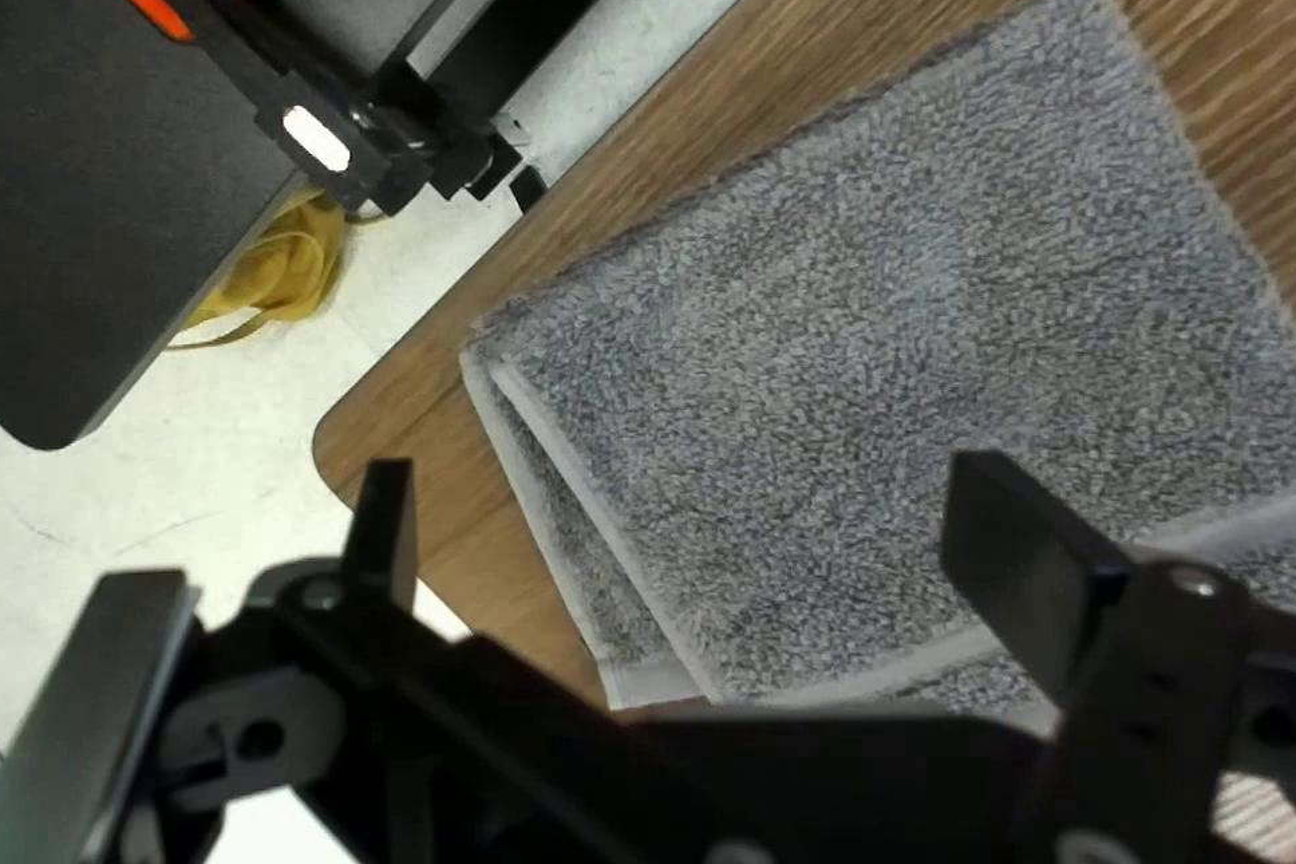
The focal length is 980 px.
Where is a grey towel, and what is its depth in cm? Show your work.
Location: (907, 343)
Endpoints: (641, 596), (1252, 244)
Size in pixels = √((1252 − 641)² + (596 − 244)²) = 705 px
Physical size ≈ 17.6 cm
Distance = focal length × physical size / size in pixels = 980 × 17.6 / 705 = 24.5 cm
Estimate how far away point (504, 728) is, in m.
0.085
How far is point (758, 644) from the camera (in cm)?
27.8
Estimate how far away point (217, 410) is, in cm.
115.6
